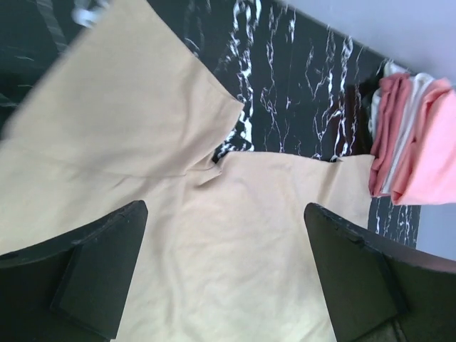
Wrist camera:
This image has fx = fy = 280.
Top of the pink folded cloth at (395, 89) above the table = 5.2 centimetres
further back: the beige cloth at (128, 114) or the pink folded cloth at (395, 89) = The pink folded cloth
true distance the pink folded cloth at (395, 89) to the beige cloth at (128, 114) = 45.8 centimetres
